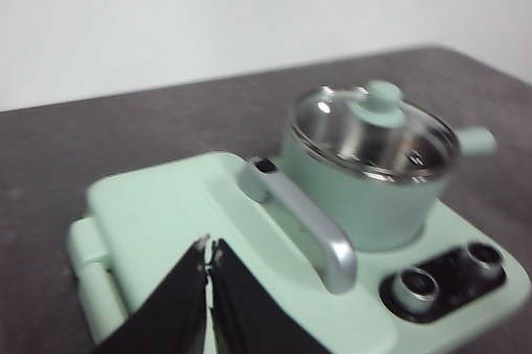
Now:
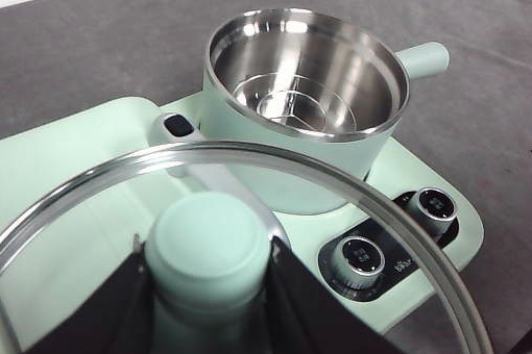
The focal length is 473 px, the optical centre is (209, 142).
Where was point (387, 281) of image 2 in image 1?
[439, 311]
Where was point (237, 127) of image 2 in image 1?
[312, 174]
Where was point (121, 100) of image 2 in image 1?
[213, 154]
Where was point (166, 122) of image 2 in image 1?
[254, 163]
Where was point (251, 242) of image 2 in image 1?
moved
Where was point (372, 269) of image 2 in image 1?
[427, 294]
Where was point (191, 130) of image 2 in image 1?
[275, 169]
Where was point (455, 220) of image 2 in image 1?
[504, 272]
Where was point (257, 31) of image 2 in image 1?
[327, 108]
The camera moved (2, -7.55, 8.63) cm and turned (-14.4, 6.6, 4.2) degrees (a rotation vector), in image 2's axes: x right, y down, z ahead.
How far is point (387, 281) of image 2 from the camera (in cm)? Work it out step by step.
Match in image 1: (439, 311)
Lens distortion: small
Without the rotation = (439, 311) rotated by (14.4, -6.6, -4.2) degrees = (372, 167)
Shift in y = 167 - 281 = -114 px
Pixels from centre = 167 - 142 = 25 px
Depth = (focal length * move down - pixels from centre * move ahead) / shift = (473 * (-7.55) - 25 * 8.63) / (-114) = (-3571.15 - 215.75) / (-114) = -3786.9 / (-114) = 33.2 cm
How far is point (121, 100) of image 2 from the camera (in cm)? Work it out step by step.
Match in image 1: (213, 154)
Lens distortion: small
Without the rotation = (213, 154) rotated by (14.4, -6.6, -4.2) degrees = (154, 35)
Shift in y = 35 - 100 = -65 px
Pixels from centre = 35 - 142 = -107 px
Depth = (focal length * move down - pixels from centre * move ahead) / shift = (473 * (-7.55) - (-107) * 8.63) / (-65) = (-3571.15 - (-923.41)) / (-65) = -2647.74 / (-65) = 40.7 cm
